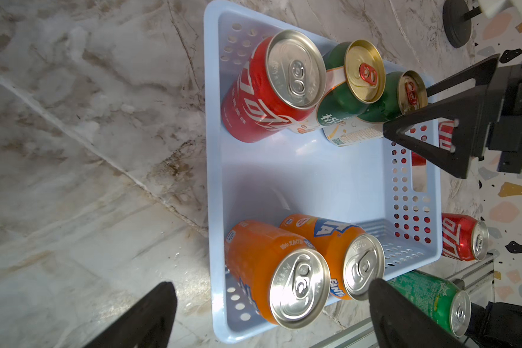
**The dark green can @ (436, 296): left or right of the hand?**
right

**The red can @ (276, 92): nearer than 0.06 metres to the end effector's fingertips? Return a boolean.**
false

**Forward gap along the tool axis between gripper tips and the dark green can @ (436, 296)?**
approximately 4.2 inches

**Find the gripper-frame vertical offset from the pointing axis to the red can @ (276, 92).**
up 2.9 inches

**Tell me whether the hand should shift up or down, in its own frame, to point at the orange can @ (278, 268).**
down

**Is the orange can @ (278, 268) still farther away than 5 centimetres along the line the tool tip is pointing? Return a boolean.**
false

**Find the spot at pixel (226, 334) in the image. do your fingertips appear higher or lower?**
higher

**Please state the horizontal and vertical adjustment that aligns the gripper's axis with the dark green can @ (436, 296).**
right 8.6 inches and down 6.4 inches

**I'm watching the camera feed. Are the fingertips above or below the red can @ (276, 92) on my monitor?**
below

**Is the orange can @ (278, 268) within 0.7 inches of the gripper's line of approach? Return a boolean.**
false

